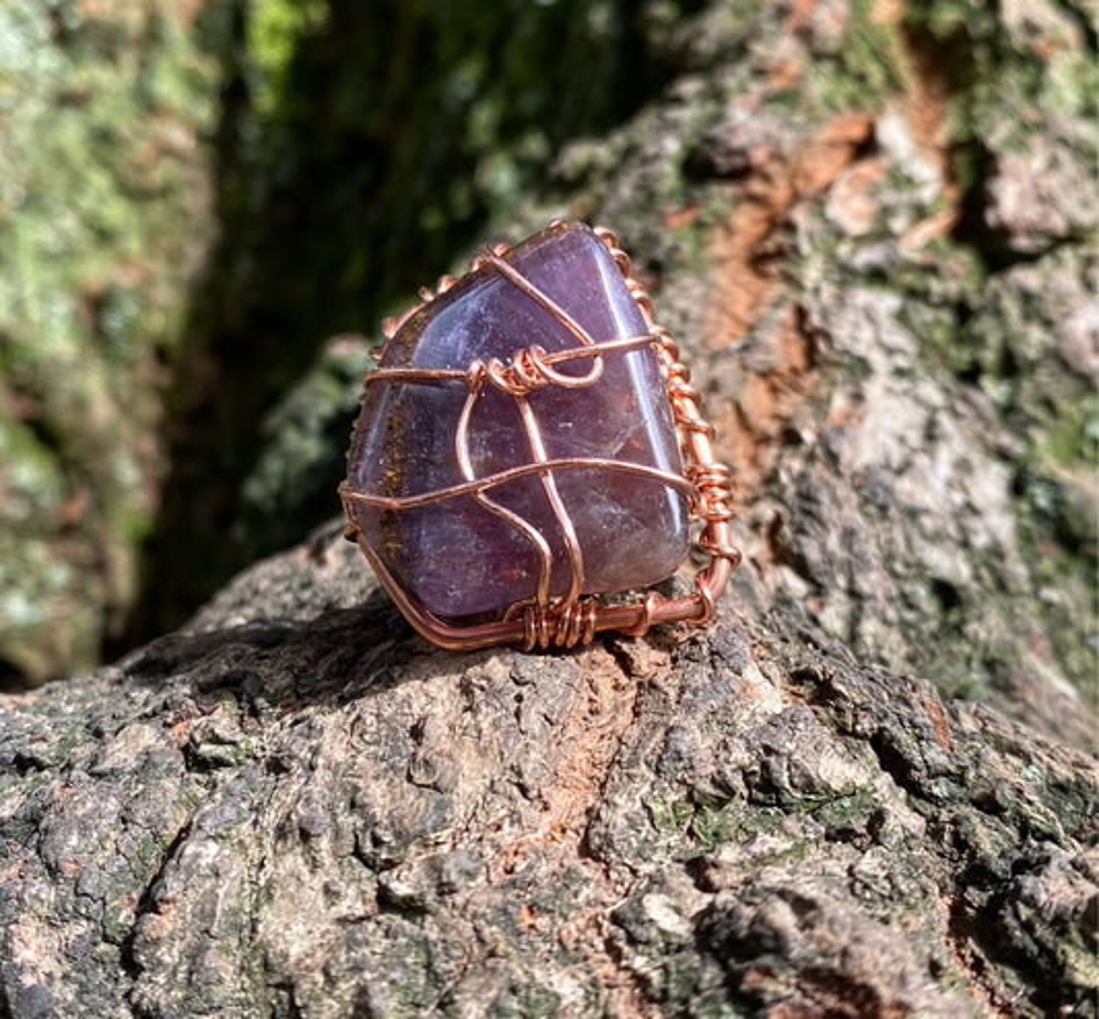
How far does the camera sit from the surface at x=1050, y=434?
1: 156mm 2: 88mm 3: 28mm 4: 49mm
1
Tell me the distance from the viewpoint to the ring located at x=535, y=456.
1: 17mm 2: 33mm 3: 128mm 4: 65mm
3
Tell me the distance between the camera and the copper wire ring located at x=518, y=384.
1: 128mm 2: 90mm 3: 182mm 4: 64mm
1
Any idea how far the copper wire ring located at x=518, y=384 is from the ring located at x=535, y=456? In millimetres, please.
5mm.
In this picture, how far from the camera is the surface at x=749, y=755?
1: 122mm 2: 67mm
1
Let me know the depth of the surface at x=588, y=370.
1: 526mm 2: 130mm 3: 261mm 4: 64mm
2
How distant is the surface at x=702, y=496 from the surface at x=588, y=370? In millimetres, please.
13mm.
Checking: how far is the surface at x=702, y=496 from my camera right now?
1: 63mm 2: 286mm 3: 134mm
3
